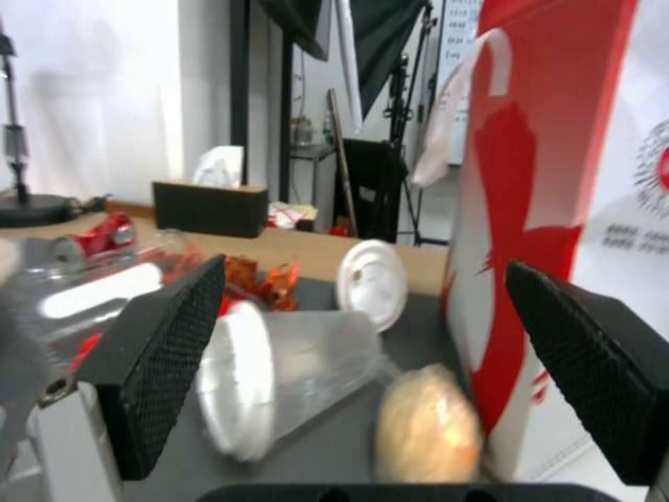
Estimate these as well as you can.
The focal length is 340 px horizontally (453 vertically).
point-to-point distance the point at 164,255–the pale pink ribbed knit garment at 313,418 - Not found.
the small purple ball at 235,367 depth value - Not found.
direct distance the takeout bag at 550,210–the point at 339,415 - 21.4 cm.
